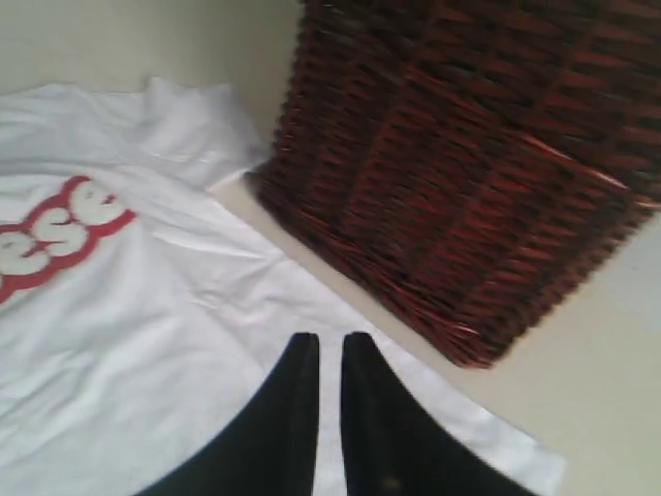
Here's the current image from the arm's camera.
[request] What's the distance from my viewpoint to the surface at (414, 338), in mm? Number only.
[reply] 465
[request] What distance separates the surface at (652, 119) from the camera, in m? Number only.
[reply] 0.286
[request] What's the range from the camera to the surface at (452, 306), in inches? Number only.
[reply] 17.1
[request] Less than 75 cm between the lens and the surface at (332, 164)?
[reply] yes
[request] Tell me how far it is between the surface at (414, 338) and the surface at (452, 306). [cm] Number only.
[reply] 5.3
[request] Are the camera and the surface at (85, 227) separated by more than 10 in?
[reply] yes
